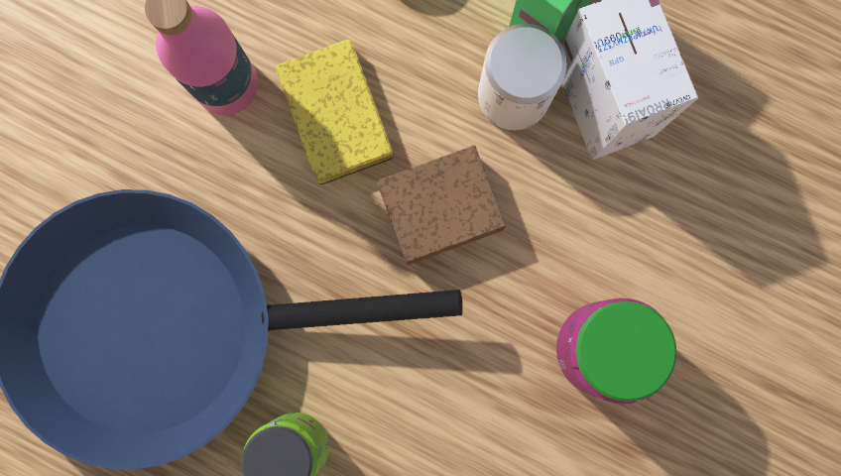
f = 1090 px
From this vantage point, how far off is pixel (174, 69) in m? Digits only. Answer: 0.849
What distance separates the box at (440, 204) from the camera in m? Digits only. Answer: 0.944
What's the depth to pixel (245, 196) in m? Digits only. Answer: 0.987
Guess how far the jar at (287, 447) is from the lens. Give it in m. Digits only. Answer: 0.841
what's the real distance the box at (440, 204) to the can at (521, 75)
Give it in m. Digits only. Answer: 0.139
What's the depth of the bottle at (202, 56) in this frame in m? Digits only. Answer: 0.833
How far is the can at (521, 75) from where the picture was taken in m? Digits only. Answer: 0.872
At what distance from the camera does pixel (347, 241) appear in m? Digits only. Answer: 0.983
